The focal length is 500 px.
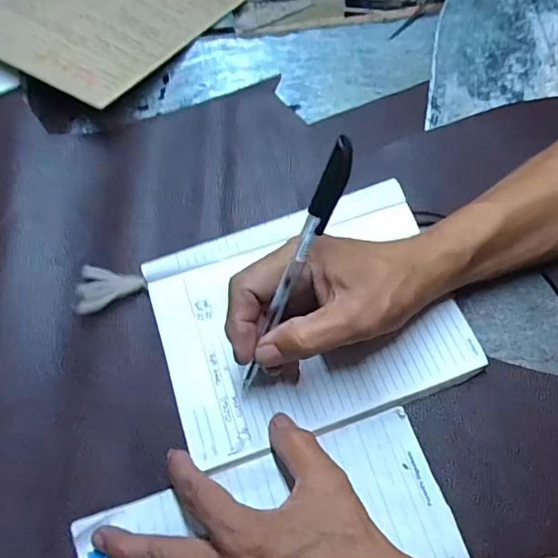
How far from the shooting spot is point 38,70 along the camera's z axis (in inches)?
17.54

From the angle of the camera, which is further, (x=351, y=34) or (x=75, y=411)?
(x=351, y=34)

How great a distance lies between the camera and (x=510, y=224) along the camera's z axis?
11.86 inches

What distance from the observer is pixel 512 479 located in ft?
0.922

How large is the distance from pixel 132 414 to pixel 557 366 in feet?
0.930

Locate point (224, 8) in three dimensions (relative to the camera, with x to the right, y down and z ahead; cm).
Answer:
(-5.1, -26.7, 53.5)

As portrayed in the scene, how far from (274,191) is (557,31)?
0.968ft

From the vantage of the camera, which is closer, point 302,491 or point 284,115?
point 302,491

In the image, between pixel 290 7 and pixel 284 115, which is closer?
pixel 284 115

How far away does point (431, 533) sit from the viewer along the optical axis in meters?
0.264

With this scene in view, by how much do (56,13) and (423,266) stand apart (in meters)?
0.407

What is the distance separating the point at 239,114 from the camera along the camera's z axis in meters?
0.457

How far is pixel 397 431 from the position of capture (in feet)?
0.973

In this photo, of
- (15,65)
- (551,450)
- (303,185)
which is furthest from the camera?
(15,65)

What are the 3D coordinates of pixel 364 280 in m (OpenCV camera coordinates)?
(0.048, 0.002, 0.275)

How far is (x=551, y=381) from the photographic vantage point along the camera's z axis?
0.308 metres

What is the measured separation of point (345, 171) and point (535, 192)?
0.452 feet

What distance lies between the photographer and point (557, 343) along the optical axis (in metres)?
0.322

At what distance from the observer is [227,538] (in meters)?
0.239

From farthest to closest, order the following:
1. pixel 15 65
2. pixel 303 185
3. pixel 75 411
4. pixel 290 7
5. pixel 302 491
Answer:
pixel 290 7, pixel 15 65, pixel 303 185, pixel 75 411, pixel 302 491

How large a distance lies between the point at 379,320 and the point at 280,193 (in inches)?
6.79

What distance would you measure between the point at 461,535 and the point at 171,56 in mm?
454

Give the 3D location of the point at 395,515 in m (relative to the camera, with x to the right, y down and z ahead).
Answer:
(0.069, 0.140, 0.274)
